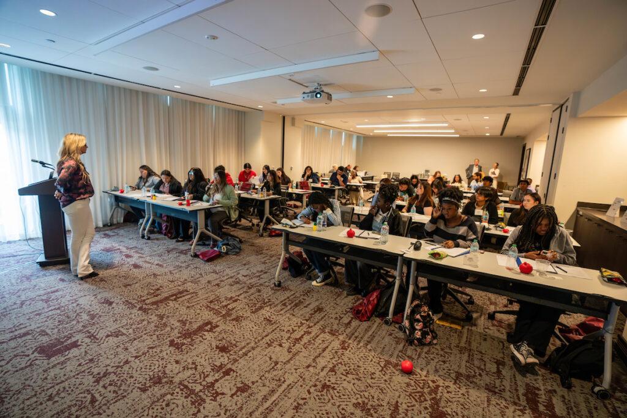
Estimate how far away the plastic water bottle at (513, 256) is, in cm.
265.6
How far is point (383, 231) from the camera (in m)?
3.004
